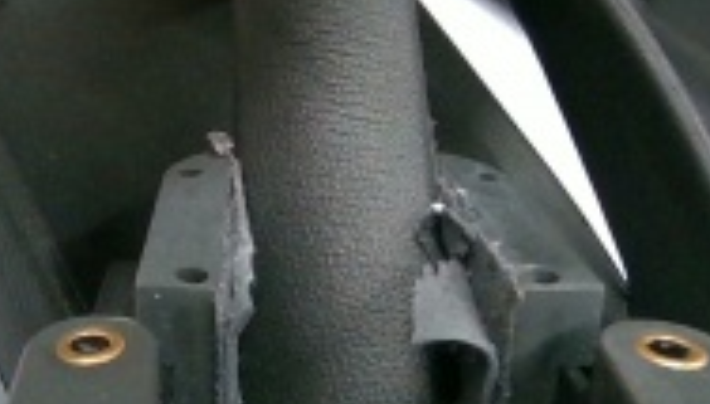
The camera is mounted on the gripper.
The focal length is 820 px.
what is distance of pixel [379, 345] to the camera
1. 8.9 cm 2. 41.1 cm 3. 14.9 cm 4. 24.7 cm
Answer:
1. 8.9 cm
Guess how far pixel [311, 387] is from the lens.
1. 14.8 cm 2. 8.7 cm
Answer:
2. 8.7 cm
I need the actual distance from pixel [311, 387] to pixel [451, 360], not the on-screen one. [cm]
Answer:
1.6 cm.
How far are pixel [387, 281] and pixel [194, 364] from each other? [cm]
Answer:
2.6 cm.
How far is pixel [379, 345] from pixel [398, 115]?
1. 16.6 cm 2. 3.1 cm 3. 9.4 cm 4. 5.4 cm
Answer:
2. 3.1 cm
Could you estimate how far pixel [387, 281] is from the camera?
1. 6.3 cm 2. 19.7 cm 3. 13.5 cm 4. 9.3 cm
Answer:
4. 9.3 cm
